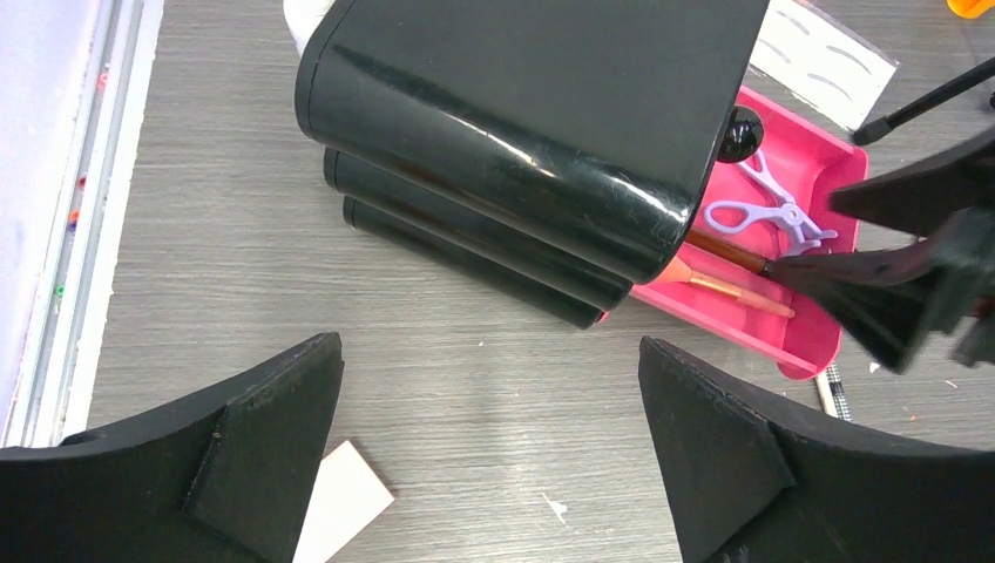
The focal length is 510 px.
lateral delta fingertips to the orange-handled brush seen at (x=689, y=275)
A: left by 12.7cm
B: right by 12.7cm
B
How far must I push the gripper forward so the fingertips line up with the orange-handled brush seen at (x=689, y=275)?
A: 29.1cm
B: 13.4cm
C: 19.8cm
B
